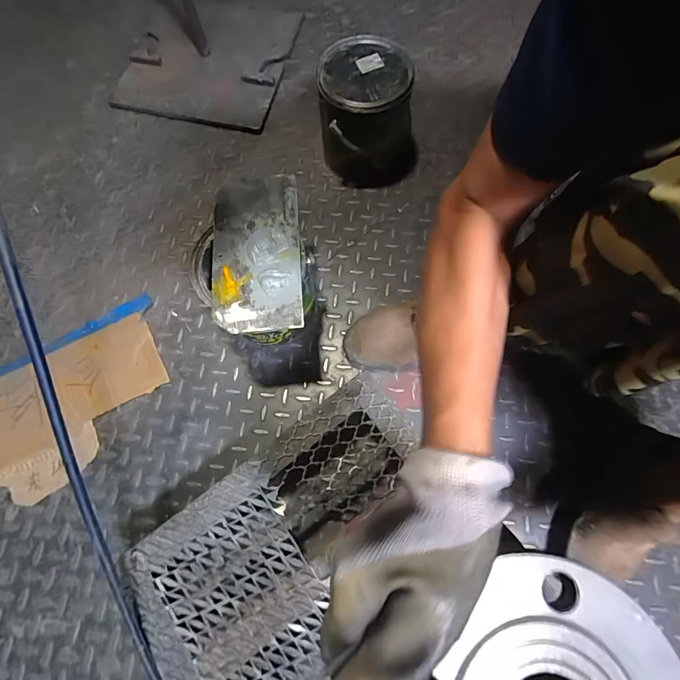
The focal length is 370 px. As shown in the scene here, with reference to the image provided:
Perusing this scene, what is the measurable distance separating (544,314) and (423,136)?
617 millimetres

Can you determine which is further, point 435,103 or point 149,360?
point 435,103

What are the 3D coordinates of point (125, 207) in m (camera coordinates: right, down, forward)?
(-0.420, -0.260, 0.722)

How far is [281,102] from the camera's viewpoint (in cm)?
78.5

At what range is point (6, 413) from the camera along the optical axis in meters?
0.61

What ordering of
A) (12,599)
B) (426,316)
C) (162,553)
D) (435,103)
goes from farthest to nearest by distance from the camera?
1. (435,103)
2. (12,599)
3. (162,553)
4. (426,316)

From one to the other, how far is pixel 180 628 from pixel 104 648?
187mm

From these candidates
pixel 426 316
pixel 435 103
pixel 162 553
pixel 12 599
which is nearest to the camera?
pixel 426 316

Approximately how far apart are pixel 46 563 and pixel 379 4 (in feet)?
4.13

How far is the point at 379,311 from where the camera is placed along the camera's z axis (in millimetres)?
618

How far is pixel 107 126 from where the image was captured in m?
0.78

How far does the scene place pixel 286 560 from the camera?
451 millimetres

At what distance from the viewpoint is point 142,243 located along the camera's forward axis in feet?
2.32

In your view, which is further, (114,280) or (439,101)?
(439,101)

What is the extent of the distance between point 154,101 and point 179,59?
11.0cm

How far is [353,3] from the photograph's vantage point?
0.94 m

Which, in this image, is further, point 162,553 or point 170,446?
point 170,446

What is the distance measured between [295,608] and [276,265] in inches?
16.73

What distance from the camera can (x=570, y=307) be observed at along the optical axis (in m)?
0.25

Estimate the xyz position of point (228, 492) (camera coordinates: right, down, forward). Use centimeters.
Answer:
(-14.4, 19.6, 47.6)

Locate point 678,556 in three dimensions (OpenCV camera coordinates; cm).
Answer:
(48.5, 31.0, 52.9)

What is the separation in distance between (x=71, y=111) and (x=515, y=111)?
961mm

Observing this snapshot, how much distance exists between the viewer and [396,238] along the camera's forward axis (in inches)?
27.25
